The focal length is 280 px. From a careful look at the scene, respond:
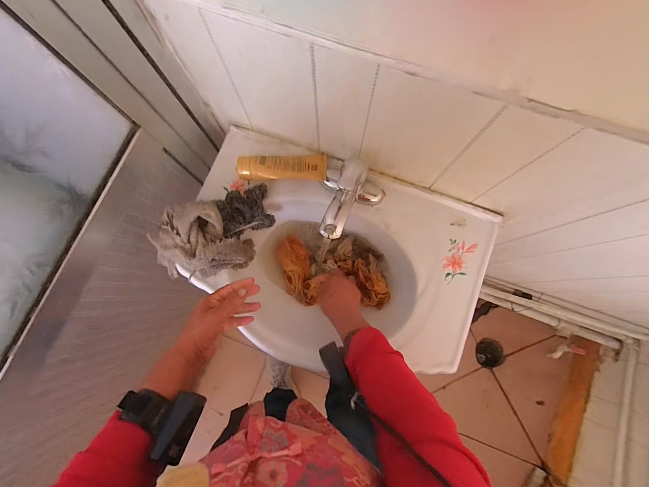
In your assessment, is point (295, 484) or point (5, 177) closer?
point (295, 484)

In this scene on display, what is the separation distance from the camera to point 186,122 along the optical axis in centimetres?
55.9

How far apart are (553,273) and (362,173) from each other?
72.9 cm

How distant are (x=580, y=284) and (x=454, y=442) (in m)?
0.984

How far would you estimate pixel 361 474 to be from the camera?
0.257 metres

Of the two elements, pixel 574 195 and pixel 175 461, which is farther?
pixel 574 195

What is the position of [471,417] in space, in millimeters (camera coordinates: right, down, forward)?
(645, 762, 1243)

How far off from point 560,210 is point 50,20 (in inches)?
30.07

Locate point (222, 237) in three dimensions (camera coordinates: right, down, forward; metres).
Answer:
(-0.193, -0.010, 0.537)

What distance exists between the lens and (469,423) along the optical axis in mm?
1246

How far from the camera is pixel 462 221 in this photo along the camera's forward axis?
1.882ft

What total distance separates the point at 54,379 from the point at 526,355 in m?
1.665

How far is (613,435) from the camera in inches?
37.65

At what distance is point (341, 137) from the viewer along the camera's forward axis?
526 millimetres

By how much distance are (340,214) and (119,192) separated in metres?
0.382

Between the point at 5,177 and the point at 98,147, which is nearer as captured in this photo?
the point at 5,177

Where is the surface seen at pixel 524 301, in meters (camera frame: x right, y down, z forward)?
(0.701, 0.202, 0.996)

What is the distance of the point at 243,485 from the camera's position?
0.780 ft

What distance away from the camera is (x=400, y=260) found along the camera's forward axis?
663 mm

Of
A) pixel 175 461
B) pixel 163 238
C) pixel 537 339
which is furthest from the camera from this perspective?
pixel 537 339

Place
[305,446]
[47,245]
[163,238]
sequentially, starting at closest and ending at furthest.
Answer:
1. [305,446]
2. [47,245]
3. [163,238]

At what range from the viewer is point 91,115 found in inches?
15.78

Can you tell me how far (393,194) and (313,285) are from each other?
0.256 meters
